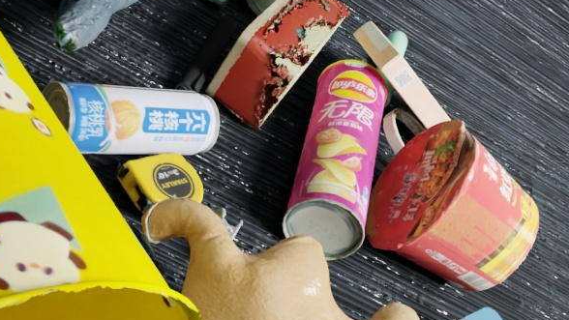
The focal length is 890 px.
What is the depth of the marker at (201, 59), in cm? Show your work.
Edges: (233, 18), (187, 90)
Real size parallel to the image plane ≈ 7.9 cm
Size in the image = √((233 - 187)² + (90 - 18)²) = 85 px
Depth = focal length × real size / size in the image = 890 × 7.9 / 85 = 82.7 cm
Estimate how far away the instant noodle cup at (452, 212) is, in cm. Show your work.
Edges: (372, 192), (539, 221)
Real size parallel to the image plane ≈ 15.7 cm
Size in the image = √((539 - 372)² + (221 - 192)²) = 169 px
Depth = focal length × real size / size in the image = 890 × 15.7 / 169 = 82.7 cm
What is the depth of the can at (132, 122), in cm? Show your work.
Edges: (50, 106), (219, 116)
Real size parallel to the image plane ≈ 13.2 cm
Size in the image = √((219 - 50)² + (116 - 106)²) = 169 px
Depth = focal length × real size / size in the image = 890 × 13.2 / 169 = 69.5 cm
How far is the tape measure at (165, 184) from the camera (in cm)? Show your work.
Edges: (122, 187), (199, 175)
Real size parallel to the image plane ≈ 5.9 cm
Size in the image = √((199 - 122)² + (187 - 175)²) = 78 px
Depth = focal length × real size / size in the image = 890 × 5.9 / 78 = 67.3 cm
